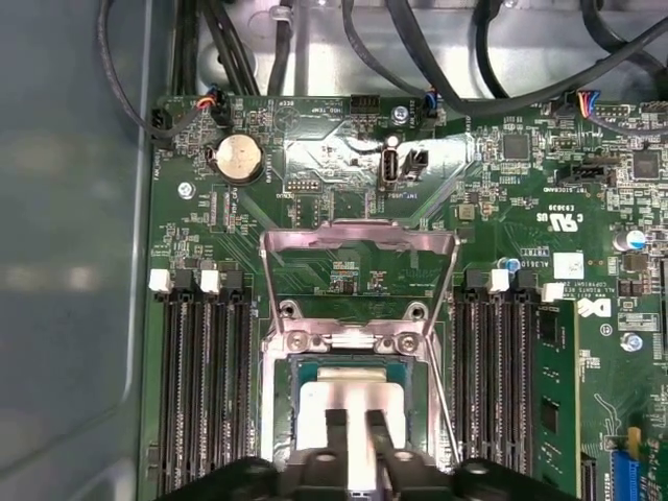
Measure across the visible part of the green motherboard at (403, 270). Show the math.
Actual size ~ 14.6 cm
Edges: (403, 98), (403, 440)
Size in the image = 440 - 98 = 342 px
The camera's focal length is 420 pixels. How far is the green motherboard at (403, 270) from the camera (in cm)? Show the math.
Depth = focal length * actual size / size in the image = 420 * 14.6 / 342 = 17.9 cm
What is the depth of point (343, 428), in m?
0.13
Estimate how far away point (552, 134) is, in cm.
18.4
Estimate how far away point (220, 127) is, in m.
0.18
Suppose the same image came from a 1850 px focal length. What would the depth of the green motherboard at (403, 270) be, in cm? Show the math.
Depth = focal length * actual size / size in the image = 1850 * 14.6 / 342 = 79.0 cm
